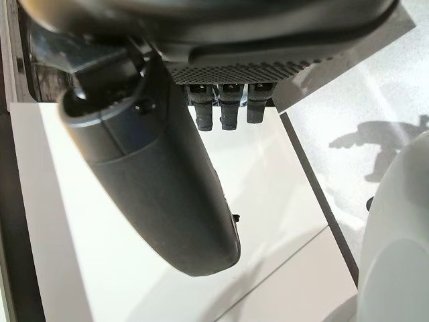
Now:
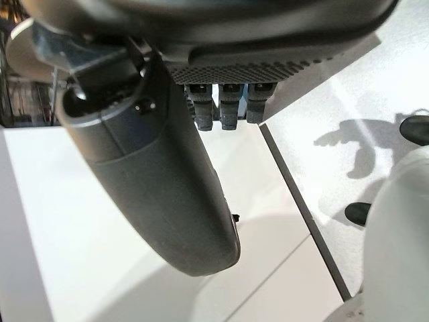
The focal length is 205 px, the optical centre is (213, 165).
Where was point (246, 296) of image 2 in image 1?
[260, 278]
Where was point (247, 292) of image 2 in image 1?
[261, 275]
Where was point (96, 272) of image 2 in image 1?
[121, 240]
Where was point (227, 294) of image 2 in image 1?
[242, 274]
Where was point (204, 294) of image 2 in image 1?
[220, 272]
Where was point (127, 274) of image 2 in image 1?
[148, 245]
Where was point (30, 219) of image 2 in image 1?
[63, 187]
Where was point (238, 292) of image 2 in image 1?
[252, 274]
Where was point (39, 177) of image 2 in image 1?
[70, 150]
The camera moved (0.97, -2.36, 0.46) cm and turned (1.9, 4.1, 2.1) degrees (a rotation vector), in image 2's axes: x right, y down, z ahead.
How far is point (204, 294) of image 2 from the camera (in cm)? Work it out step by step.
Same point in image 1: (220, 272)
Lens distortion: small
Corrected for the turn = (220, 272) rotated by (-1.9, -4.1, -2.1) degrees = (209, 281)
Shift in y = 281 - 294 = -13 px
Pixels from centre = 281 - 165 = 116 px
Depth = (focal length * move down - pixels from centre * move ahead) / shift = (205 * (-2.36) - 116 * 0.46) / (-13) = (-483.8 - 53.36) / (-13) = -537.16 / (-13) = 41.3 cm
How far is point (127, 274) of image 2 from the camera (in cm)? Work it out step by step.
Same point in image 1: (148, 245)
Lens distortion: small
Corrected for the turn = (148, 245) rotated by (-1.9, -4.1, -2.1) degrees = (134, 258)
Shift in y = 258 - 274 = -16 px
Pixels from centre = 258 - 165 = 93 px
Depth = (focal length * move down - pixels from centre * move ahead) / shift = (205 * (-2.36) - 93 * 0.46) / (-16) = (-483.8 - 42.78) / (-16) = -526.58 / (-16) = 32.9 cm
